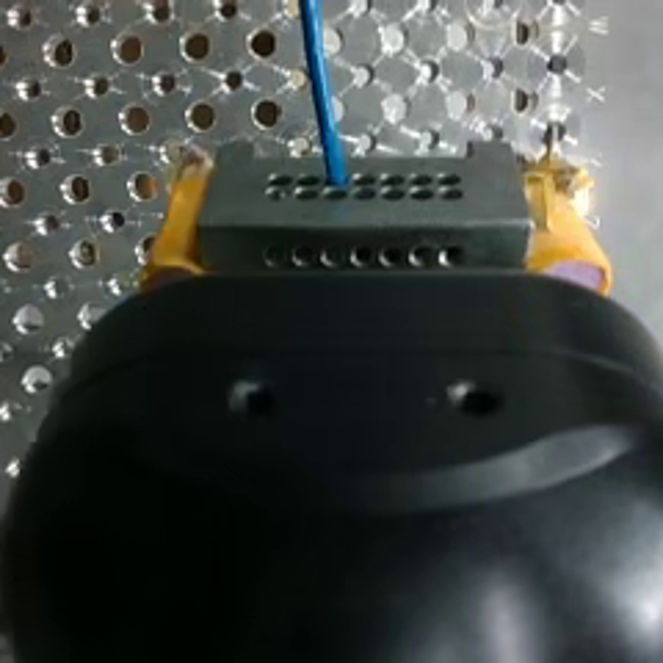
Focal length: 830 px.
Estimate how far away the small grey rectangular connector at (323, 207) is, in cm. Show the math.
Actual size ~ 4.7 cm
Edge pixels: (205, 207), (526, 207)
Size in the image = 526 - 205 = 321 px
Depth = focal length * actual size / size in the image = 830 * 4.7 / 321 = 12.2 cm
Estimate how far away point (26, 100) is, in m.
0.25
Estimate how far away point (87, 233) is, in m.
0.26
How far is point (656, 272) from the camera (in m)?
0.28
